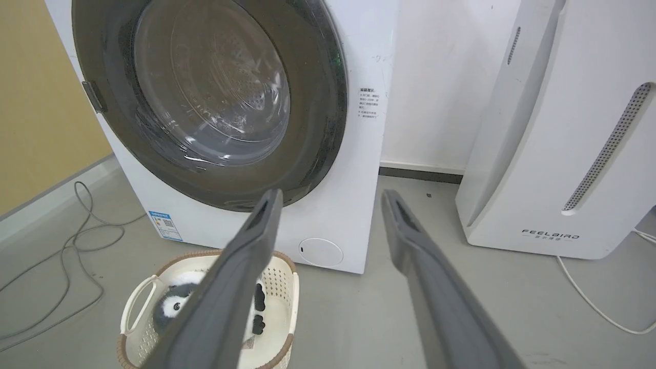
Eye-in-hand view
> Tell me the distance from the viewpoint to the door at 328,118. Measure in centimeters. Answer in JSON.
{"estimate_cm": 38.1}
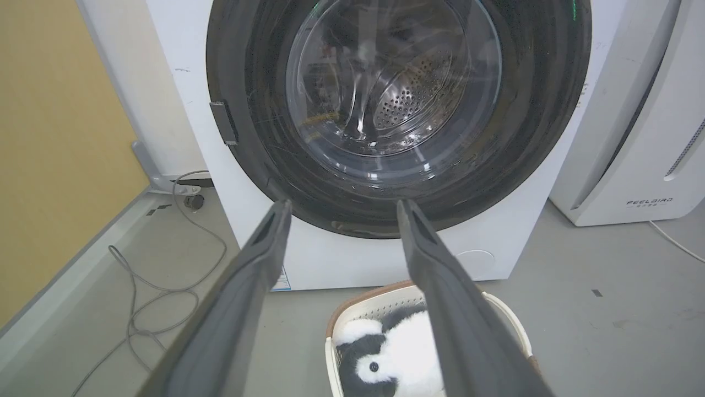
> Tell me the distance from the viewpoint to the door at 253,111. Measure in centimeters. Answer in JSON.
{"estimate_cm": 37.0}
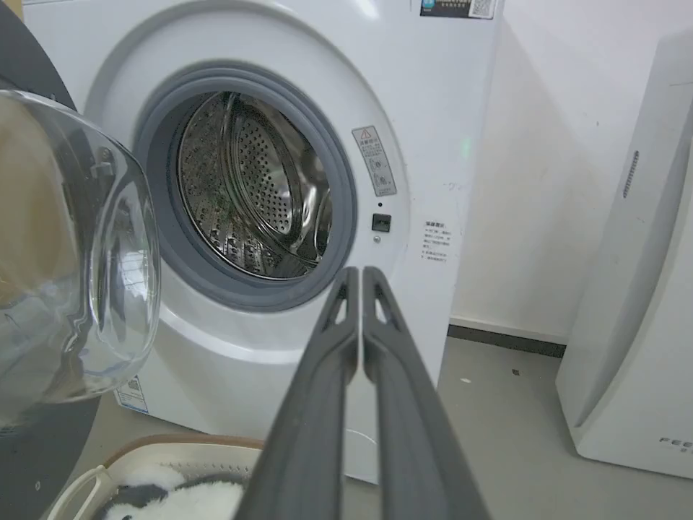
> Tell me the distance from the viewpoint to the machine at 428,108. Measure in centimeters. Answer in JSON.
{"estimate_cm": 35.2}
